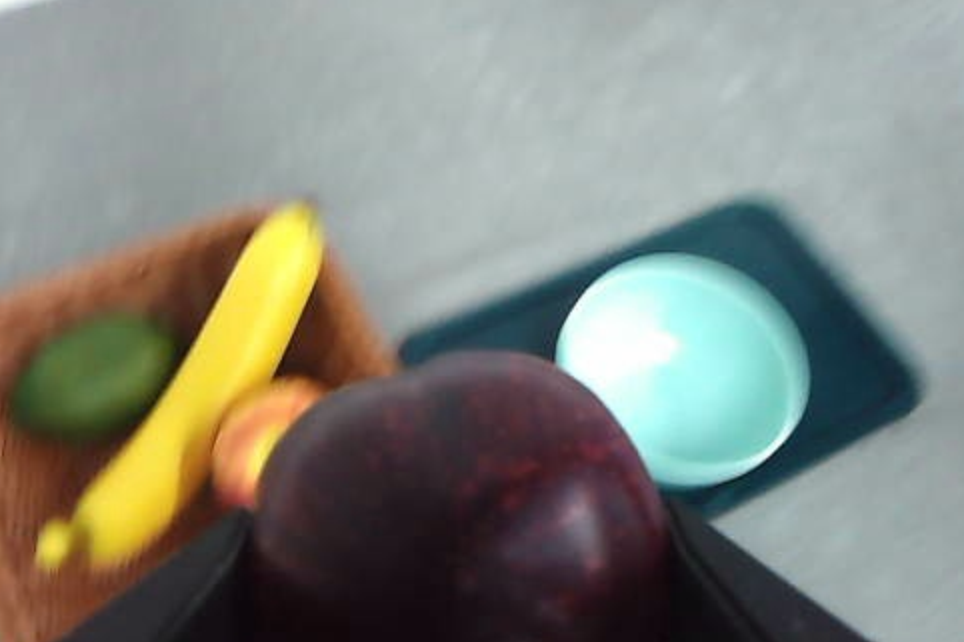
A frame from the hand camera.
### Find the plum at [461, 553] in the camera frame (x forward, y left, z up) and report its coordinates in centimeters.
(10.7, 0.0, -2.8)

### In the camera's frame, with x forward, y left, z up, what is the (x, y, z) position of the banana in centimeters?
(40.8, 13.9, -7.5)

